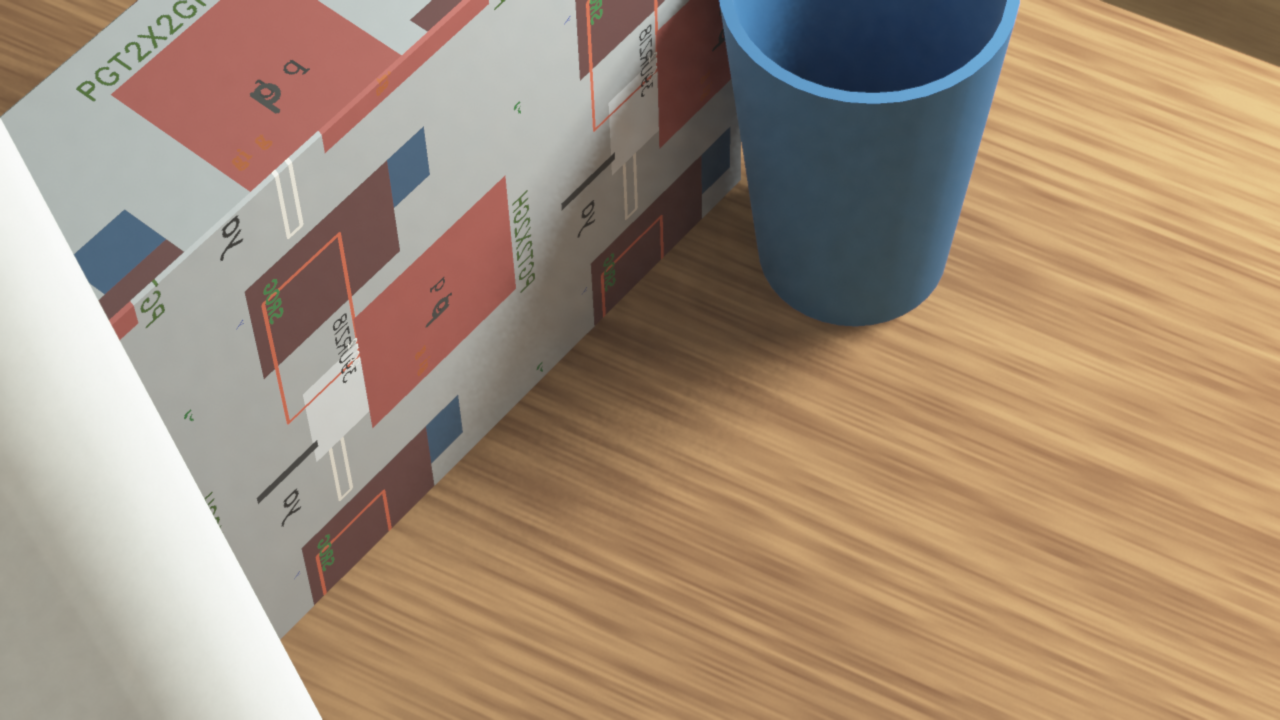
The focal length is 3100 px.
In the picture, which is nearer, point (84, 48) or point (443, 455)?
point (84, 48)

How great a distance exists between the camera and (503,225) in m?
0.715

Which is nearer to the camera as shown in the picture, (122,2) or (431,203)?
(431,203)

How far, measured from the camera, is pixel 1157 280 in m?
0.794

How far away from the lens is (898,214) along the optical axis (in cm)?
74.1

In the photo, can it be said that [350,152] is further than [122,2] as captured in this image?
No

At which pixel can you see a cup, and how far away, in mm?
[859, 156], 716 mm

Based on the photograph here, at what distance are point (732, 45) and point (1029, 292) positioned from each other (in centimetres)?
12.5

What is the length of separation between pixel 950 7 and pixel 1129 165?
0.090 m

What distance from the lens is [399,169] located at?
2.165 feet

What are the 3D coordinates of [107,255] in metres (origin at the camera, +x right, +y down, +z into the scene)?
(-0.105, -0.021, 0.609)

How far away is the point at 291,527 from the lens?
71.2 cm

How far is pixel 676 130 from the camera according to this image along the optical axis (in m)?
0.764

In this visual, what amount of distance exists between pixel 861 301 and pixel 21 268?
468mm

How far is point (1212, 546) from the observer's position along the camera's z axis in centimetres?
75.0

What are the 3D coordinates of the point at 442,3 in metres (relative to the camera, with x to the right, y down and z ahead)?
(-0.041, -0.074, 0.643)

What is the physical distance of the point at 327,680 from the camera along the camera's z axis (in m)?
0.735

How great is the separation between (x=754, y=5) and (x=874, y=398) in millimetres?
105
